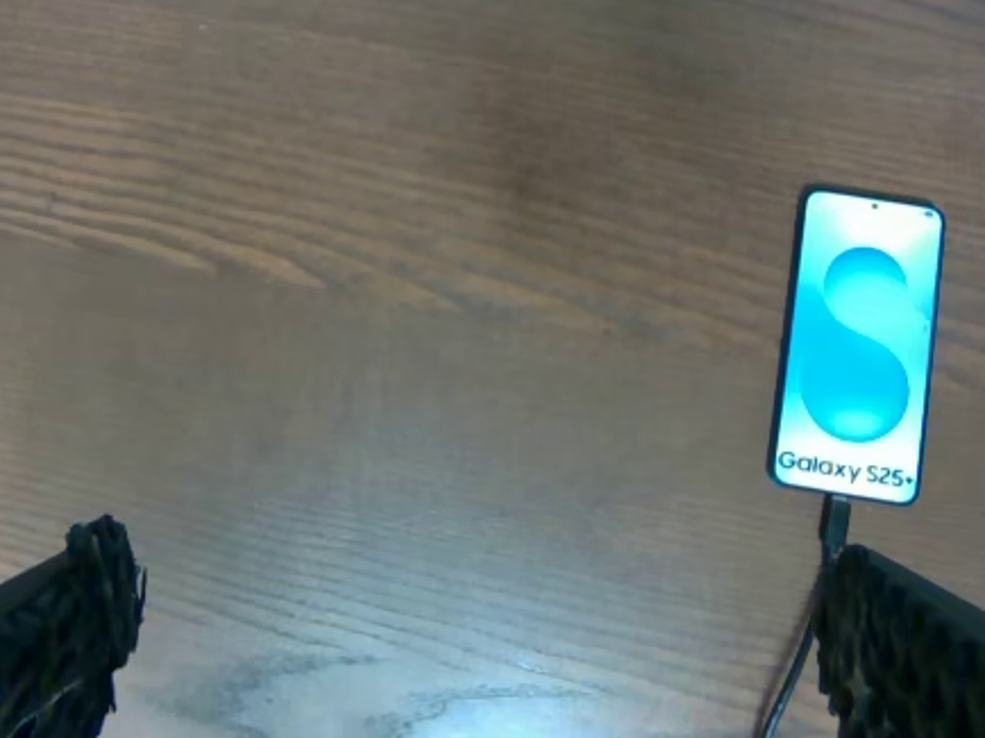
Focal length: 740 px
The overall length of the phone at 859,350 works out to 15.7cm.
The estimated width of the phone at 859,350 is 7.4cm.
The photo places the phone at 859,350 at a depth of 37.7cm.
